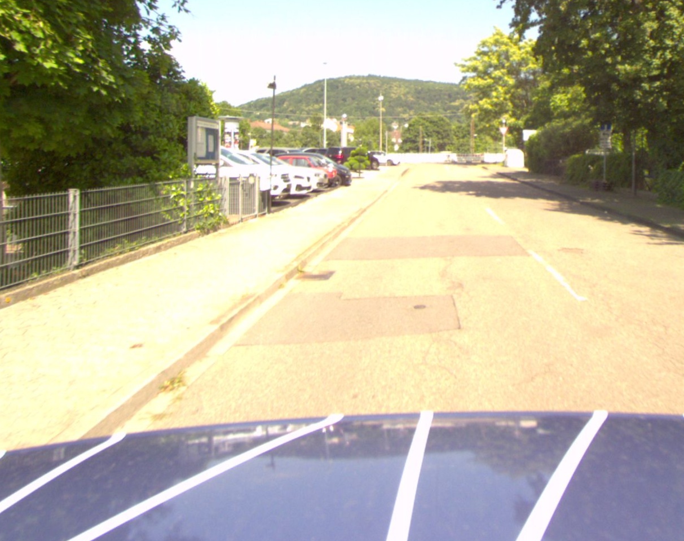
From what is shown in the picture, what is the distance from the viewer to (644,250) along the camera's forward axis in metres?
10.7

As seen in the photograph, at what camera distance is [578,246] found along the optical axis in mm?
11016

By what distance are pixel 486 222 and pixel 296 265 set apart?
8732 mm

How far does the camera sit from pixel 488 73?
1818 inches

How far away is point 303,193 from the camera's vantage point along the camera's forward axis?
16376 millimetres

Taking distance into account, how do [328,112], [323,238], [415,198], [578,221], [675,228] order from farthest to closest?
[328,112] → [415,198] → [578,221] → [675,228] → [323,238]

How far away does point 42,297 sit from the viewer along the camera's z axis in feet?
19.9

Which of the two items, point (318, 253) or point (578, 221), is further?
point (578, 221)

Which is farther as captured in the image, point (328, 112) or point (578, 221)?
point (328, 112)

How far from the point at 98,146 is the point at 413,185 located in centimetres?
1947

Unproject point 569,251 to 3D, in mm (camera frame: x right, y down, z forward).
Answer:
(4817, -339, 10395)

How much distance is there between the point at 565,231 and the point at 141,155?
34.0 ft

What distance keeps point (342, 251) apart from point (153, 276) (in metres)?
2.93

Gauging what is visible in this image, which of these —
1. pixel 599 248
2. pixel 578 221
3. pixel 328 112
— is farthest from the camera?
pixel 328 112

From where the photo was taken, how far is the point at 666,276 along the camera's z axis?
8.49 meters

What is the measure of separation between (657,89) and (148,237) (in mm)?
12522

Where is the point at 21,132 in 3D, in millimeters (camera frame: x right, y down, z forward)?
(-3408, -1531, 6021)

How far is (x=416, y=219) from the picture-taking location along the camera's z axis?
42.1ft

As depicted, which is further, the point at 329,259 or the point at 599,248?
the point at 599,248

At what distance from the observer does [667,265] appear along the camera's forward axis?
9.32m

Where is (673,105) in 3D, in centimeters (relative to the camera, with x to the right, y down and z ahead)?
(1009, -480, 1360)

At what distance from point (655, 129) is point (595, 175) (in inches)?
268

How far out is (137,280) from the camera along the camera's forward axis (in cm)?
716
